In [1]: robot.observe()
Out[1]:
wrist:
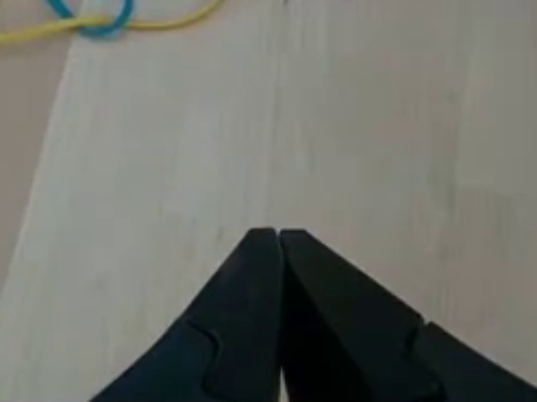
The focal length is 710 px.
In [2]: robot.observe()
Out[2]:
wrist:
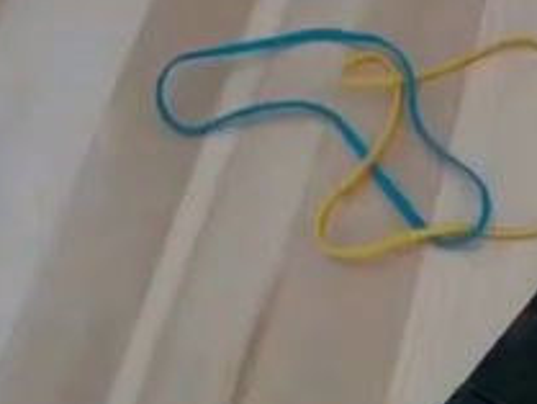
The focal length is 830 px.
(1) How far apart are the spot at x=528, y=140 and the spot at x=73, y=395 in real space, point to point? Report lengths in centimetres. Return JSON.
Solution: {"value_cm": 17.6}
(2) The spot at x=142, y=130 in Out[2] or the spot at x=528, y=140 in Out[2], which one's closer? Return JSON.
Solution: {"value": "spot at x=528, y=140 in Out[2]"}
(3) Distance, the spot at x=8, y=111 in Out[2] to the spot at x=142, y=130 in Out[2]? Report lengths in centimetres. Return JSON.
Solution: {"value_cm": 6.2}
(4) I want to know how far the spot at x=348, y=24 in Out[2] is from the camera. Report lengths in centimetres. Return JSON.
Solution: {"value_cm": 32.2}
